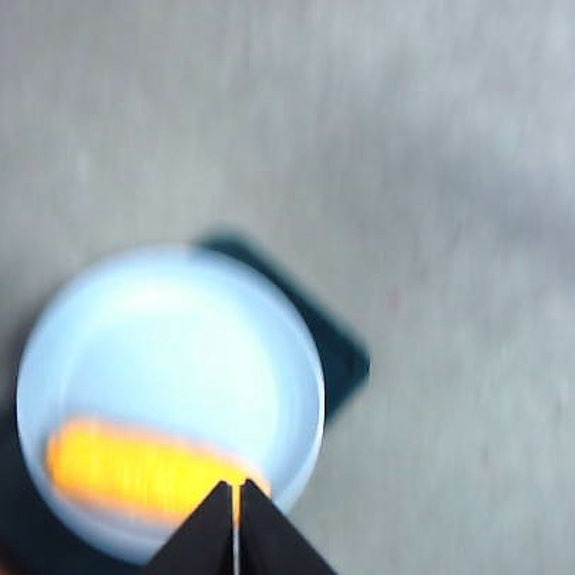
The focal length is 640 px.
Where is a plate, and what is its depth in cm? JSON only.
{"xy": [174, 340], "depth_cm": 47.5}
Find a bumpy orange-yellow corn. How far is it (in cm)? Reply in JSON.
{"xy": [138, 473], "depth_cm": 39.7}
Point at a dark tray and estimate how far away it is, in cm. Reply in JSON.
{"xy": [66, 572], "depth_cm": 39.9}
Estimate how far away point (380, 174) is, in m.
0.57
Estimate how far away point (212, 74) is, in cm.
59.2
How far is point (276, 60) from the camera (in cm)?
61.1
